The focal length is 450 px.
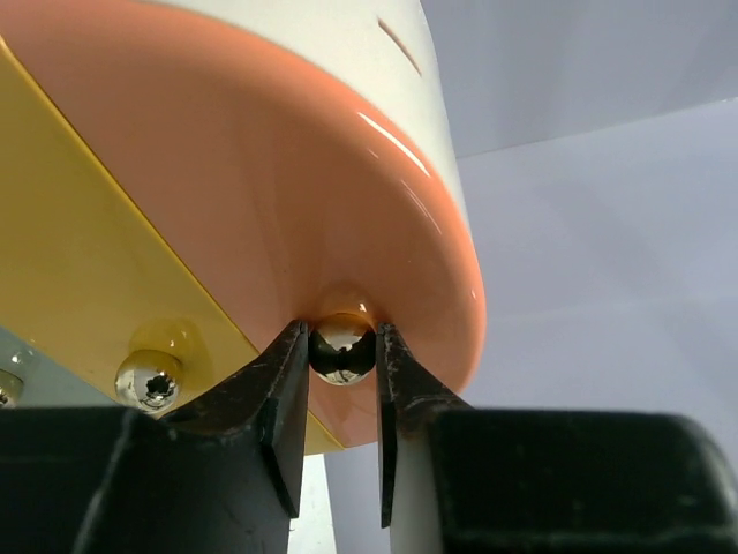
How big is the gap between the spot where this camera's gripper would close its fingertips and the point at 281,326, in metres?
0.021

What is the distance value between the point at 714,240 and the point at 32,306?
2.338 feet

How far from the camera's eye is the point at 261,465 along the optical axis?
74 millimetres

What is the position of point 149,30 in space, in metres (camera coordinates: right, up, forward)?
(-0.039, 0.047, 0.084)

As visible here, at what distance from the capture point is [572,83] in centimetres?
49.6

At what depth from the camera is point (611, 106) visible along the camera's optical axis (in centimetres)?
56.6

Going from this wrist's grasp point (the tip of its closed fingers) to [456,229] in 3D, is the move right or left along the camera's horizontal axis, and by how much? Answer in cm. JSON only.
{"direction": "right", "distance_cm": 3.1}

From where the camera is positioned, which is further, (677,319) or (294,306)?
(677,319)

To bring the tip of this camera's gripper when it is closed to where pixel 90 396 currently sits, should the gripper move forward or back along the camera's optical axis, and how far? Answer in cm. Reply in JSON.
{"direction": "forward", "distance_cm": 4.6}

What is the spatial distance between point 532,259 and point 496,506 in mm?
656

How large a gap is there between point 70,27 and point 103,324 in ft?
0.322

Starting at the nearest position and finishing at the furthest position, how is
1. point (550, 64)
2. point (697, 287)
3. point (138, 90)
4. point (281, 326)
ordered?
point (138, 90), point (281, 326), point (550, 64), point (697, 287)

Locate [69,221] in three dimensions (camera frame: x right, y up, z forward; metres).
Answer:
(-0.076, 0.016, 0.118)

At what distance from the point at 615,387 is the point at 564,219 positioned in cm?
23.7

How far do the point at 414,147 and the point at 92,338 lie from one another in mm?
129

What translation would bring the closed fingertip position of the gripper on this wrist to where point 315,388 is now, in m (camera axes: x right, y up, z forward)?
(-0.012, -0.025, 0.030)

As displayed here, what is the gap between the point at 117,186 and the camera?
0.357 ft

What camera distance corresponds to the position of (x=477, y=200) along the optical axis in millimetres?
667

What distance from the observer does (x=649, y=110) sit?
1.923 feet

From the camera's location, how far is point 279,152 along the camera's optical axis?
10.2cm

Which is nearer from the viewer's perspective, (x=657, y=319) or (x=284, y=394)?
(x=284, y=394)

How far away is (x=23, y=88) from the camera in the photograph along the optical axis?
0.091 metres

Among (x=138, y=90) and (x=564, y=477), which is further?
(x=138, y=90)

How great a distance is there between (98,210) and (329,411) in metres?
0.123

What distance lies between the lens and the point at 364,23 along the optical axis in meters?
0.126

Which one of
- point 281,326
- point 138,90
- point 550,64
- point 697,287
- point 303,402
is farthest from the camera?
point 697,287

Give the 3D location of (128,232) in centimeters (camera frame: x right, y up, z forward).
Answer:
(-6.2, 1.3, 12.0)
